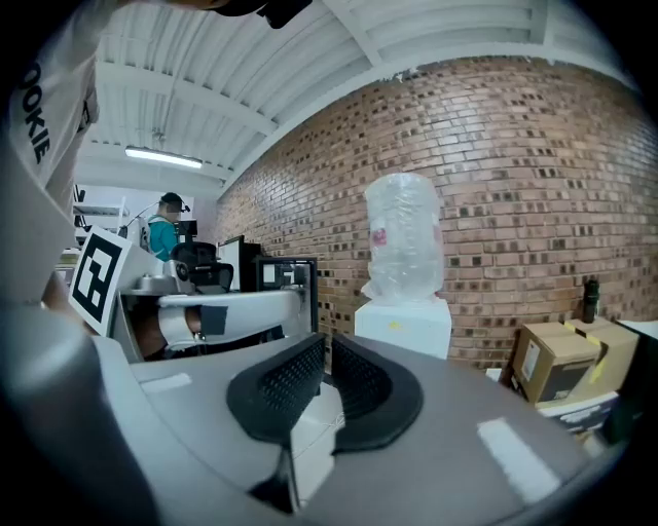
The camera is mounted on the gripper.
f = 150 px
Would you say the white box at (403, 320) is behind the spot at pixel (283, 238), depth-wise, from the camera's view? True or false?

False.

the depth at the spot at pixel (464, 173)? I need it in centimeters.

Its depth is about 57.3 centimeters.

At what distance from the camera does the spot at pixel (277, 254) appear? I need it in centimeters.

Maybe 143.5 centimeters.

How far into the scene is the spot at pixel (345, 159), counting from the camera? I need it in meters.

Close to 0.981 meters.

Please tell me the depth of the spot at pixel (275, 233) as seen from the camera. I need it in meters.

Approximately 1.459 meters.

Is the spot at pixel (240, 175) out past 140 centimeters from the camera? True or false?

True.

